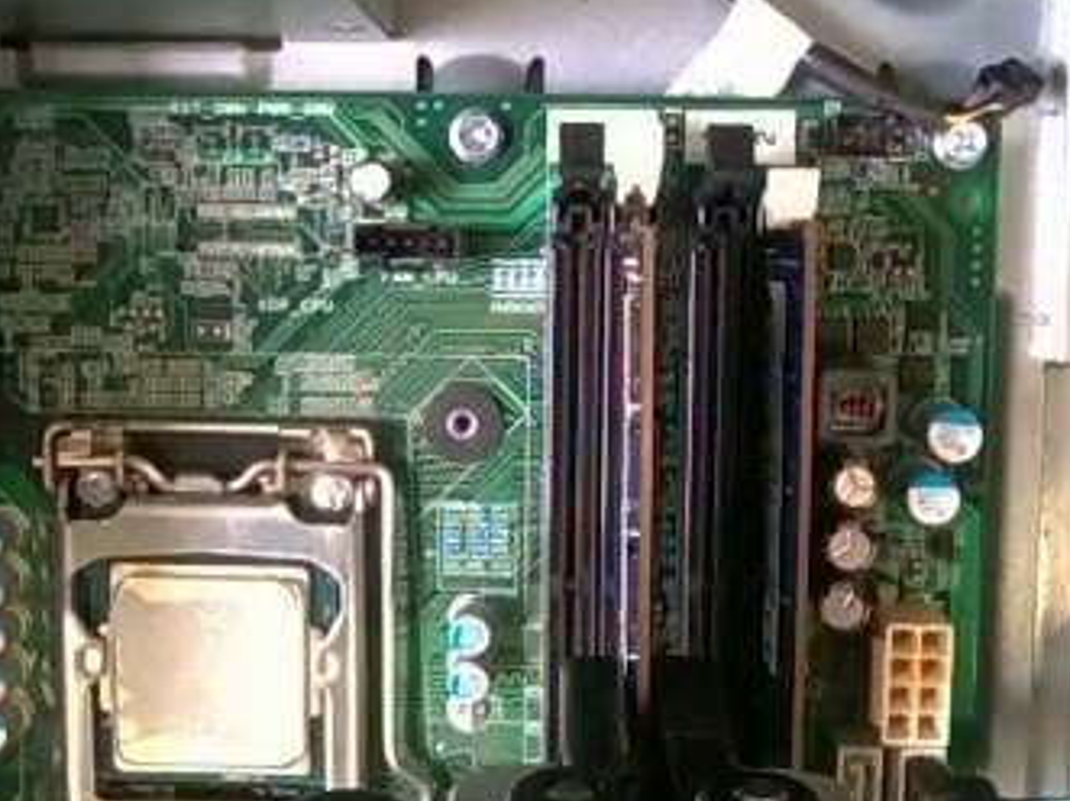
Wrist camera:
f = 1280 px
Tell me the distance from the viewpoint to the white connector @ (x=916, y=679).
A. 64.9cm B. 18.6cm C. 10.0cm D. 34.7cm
B. 18.6cm
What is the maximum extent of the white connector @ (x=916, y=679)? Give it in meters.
0.021m
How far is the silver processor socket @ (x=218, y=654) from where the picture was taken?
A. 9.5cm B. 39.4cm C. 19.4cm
C. 19.4cm
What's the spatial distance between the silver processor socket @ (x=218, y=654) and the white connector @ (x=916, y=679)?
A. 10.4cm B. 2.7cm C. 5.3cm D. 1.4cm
A. 10.4cm
